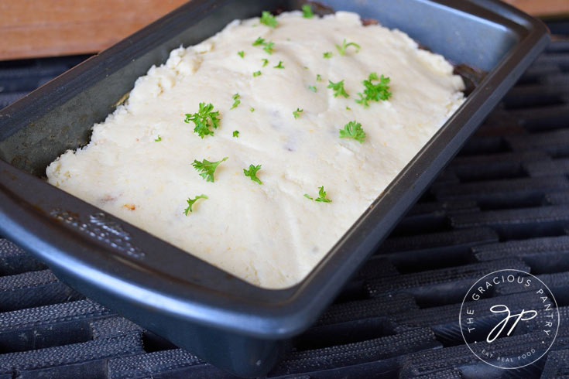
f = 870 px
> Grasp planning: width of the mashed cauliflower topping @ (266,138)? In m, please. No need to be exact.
Approximately 0.12 m
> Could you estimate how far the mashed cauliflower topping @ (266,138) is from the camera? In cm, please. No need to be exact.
Approximately 42 cm
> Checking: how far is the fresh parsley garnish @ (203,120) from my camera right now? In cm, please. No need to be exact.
Approximately 41 cm
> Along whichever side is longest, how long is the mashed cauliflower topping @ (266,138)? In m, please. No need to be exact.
Approximately 0.20 m
